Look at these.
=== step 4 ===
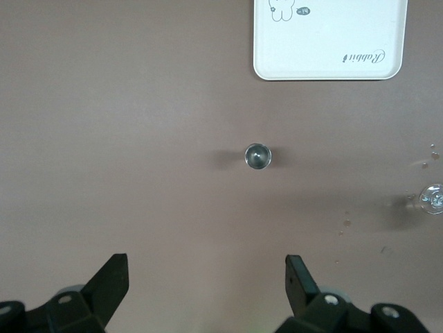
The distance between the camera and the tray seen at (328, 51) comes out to 56.4 cm.
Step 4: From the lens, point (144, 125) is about 60.3 cm away.
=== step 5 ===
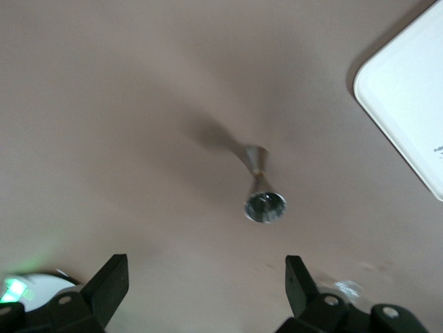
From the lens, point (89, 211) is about 46.7 cm away.
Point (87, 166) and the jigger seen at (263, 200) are 27.7 cm apart.
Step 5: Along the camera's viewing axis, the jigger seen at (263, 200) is 32.0 cm out.
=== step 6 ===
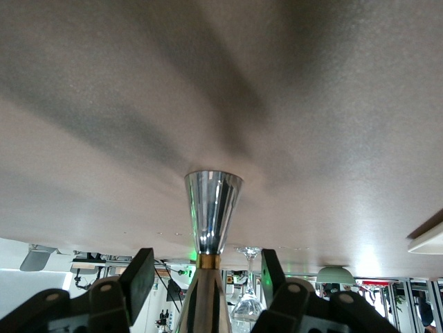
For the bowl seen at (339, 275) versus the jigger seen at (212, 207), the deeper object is the bowl.
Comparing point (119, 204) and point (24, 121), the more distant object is point (119, 204).
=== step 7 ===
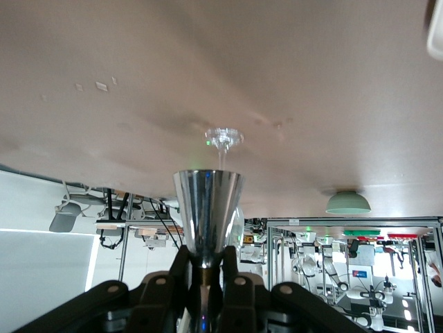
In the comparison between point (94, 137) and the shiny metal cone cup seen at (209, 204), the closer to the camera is the shiny metal cone cup seen at (209, 204).
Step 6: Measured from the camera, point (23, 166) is 17.2 cm away.
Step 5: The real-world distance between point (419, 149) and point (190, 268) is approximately 46.1 cm.
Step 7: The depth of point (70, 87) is 32.0 cm.
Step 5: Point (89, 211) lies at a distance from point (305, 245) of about 40.3 cm.
